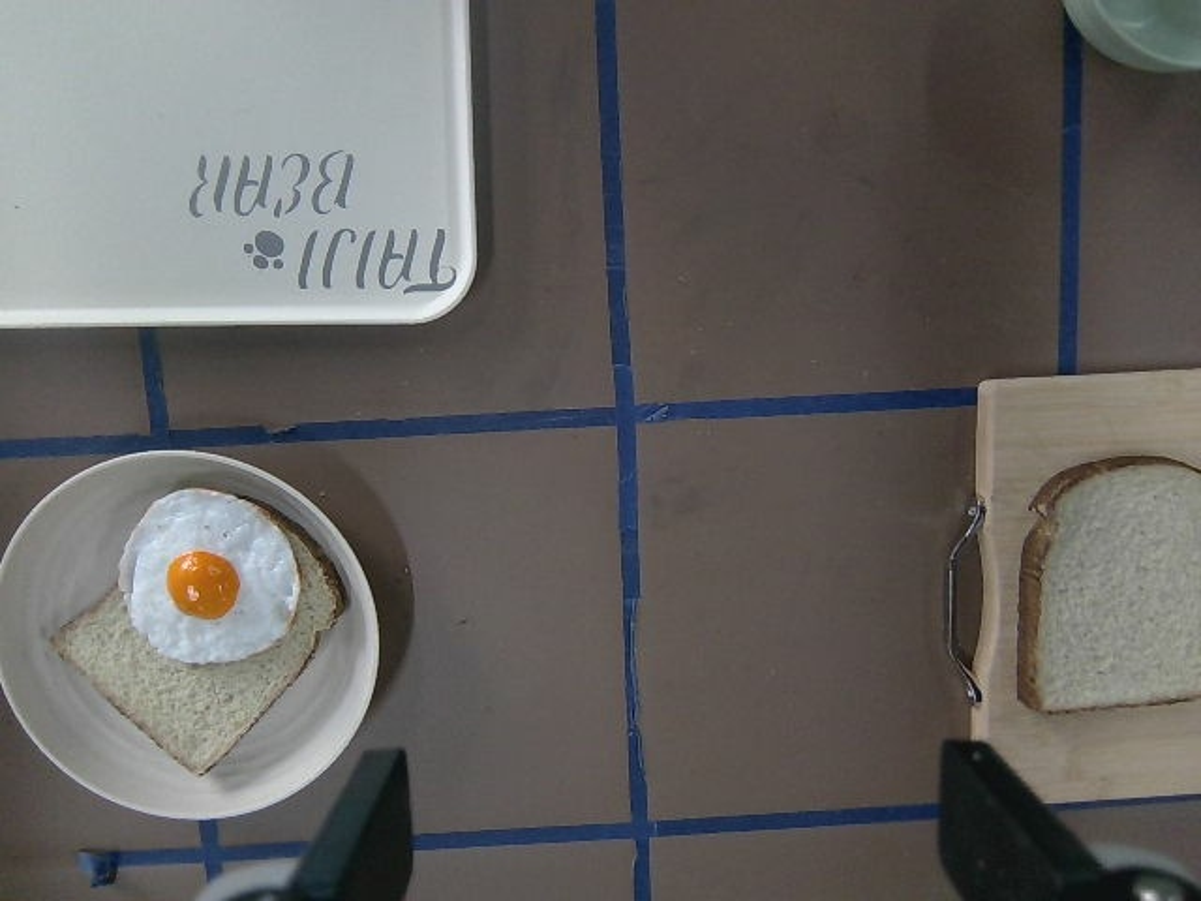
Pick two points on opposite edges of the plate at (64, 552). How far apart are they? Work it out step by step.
Real size ≈ 20.0 cm
Edge pixels: (189, 453), (189, 817)
Size in pixels = 817 - 453 = 364 px
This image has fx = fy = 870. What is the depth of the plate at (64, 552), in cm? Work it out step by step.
Distance from the camera = focal length · real size / size in pixels = 870 · 20.0 / 364 = 47.8 cm
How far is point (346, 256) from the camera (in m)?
0.446
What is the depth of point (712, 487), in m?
0.470
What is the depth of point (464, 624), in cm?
47.8
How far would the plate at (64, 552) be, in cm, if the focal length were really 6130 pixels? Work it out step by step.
Distance from the camera = focal length · real size / size in pixels = 6130 · 20.0 / 364 = 336.8 cm
